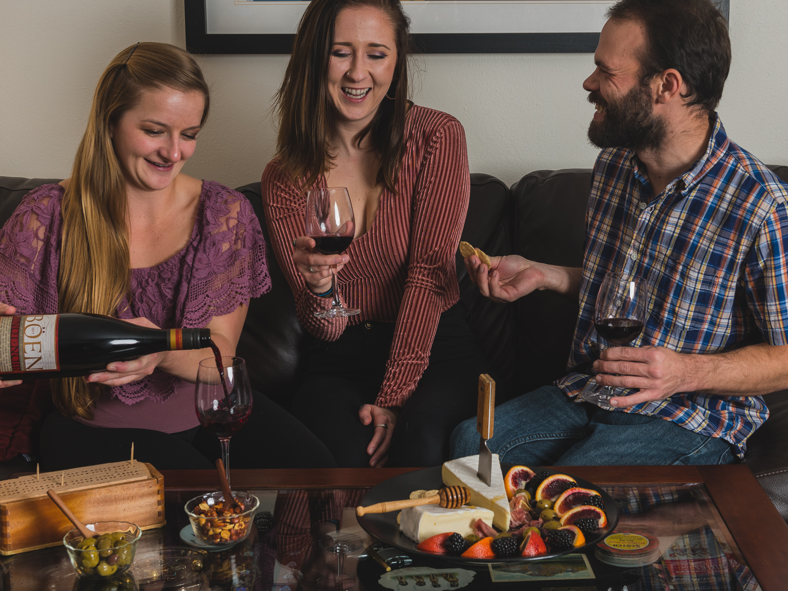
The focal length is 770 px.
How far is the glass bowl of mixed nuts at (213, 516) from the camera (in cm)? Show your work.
Edge pixels: (184, 506), (258, 505)
Actual size ≈ 10.7 cm
Apparent size = √((258 − 184)² + (506 − 505)²) = 74 px
Depth = focal length × actual size ÷ apparent size = 770 × 10.7 ÷ 74 = 111.3 cm
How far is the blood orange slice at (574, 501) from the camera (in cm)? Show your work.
Edge pixels: (555, 511), (596, 490)
Actual size ≈ 6.8 cm
Apparent size = √((596 − 555)² + (511 − 490)²) = 46 px
Depth = focal length × actual size ÷ apparent size = 770 × 6.8 ÷ 46 = 113.8 cm
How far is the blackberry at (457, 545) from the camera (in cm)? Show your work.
Edge pixels: (447, 537), (465, 550)
Actual size ≈ 3.1 cm
Apparent size = √((465 − 447)² + (550 − 537)²) = 22 px
Depth = focal length × actual size ÷ apparent size = 770 × 3.1 ÷ 22 = 108.5 cm
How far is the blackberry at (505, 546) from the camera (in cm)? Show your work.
Edge pixels: (490, 546), (520, 546)
Actual size ≈ 3.9 cm
Apparent size = 520 − 490 = 30 px
Depth = focal length × actual size ÷ apparent size = 770 × 3.9 ÷ 30 = 100.1 cm
